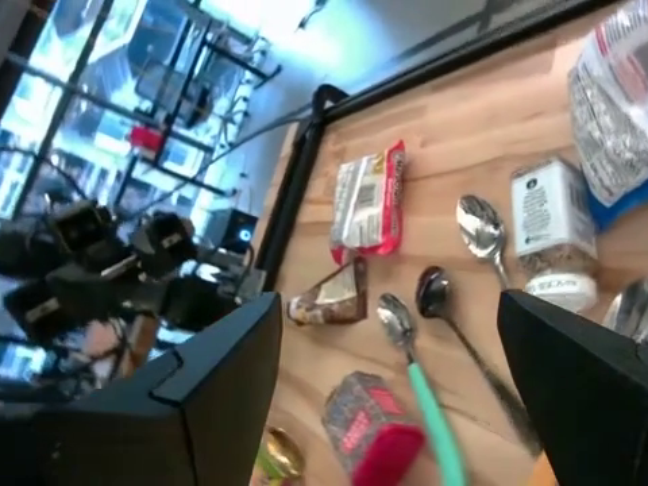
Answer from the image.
Q: In which lateral direction, left or right, does the spoon seen at (434,284) sit relative to the gripper?
[A] left
[B] right
A: B
Q: How far are the tips of the gripper jaws from the spice jar seen at (554,224)?
[A] 7.5 cm
[B] 12.9 cm
[C] 22.1 cm
[D] 4.4 cm
A: C
Q: Depth to the spoon seen at (434,284), please.
[A] 164.8 cm
[B] 20.4 cm
[C] 82.2 cm
[D] 41.0 cm
A: D
